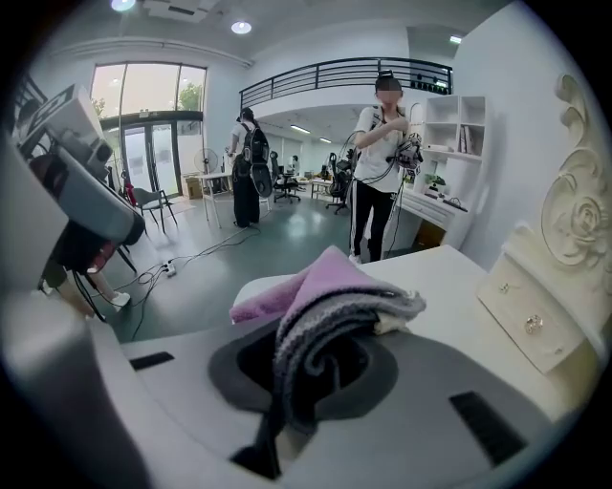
What is the true 3D distance from the spot at pixel (410, 151) to the spot at pixel (215, 135)?
(1) 535 cm (2) 180 cm (3) 310 cm
1
What is the true 3D distance from the spot at pixel (294, 186) to the spot at pixel (370, 180)?
(1) 137 cm (2) 258 cm
2
What is the true 3D distance from the spot at pixel (434, 195) to the spot at pixel (299, 314)?
(1) 97 cm (2) 45 cm (3) 210 cm
3
which one closer to camera, the spot at pixel (434, 195) or the spot at pixel (294, 186)?
(1) the spot at pixel (434, 195) (2) the spot at pixel (294, 186)
1
Estimate how far from the lens the spot at pixel (215, 135) is.
(1) 1458 cm (2) 356 cm (3) 721 cm
2
camera distance: the spot at pixel (299, 314) less than the spot at pixel (410, 151)?
(1) No (2) Yes
2
